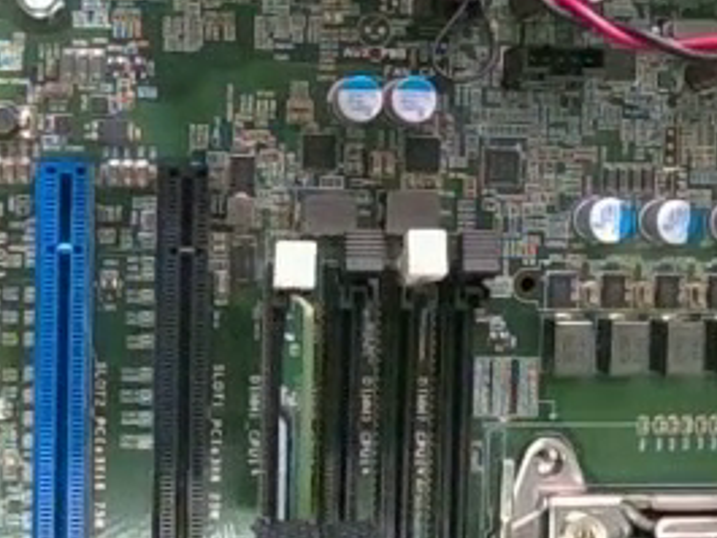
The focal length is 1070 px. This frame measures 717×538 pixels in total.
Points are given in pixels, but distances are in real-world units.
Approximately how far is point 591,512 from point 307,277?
7.1 cm

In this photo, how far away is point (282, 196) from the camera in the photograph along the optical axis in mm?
190

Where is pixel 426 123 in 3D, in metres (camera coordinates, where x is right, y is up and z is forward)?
(0.012, 0.026, 0.193)

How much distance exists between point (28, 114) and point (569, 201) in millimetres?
98

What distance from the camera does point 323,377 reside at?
19.0 centimetres

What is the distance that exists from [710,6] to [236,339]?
10.7cm

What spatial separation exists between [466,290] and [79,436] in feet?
0.232

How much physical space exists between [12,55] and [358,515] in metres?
0.102

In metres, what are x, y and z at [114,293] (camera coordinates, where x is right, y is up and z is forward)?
(-0.043, -0.004, 0.186)

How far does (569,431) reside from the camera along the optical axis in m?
0.201

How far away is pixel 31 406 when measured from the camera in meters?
0.185

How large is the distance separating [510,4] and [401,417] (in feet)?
0.253

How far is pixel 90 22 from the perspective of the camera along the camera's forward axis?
0.598 ft

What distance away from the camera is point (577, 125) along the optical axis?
198mm

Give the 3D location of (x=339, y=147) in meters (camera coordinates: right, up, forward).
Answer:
(-0.004, 0.022, 0.191)

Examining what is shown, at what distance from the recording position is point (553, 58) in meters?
0.187

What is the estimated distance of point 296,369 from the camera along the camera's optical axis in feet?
0.621

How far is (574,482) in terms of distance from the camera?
0.661ft
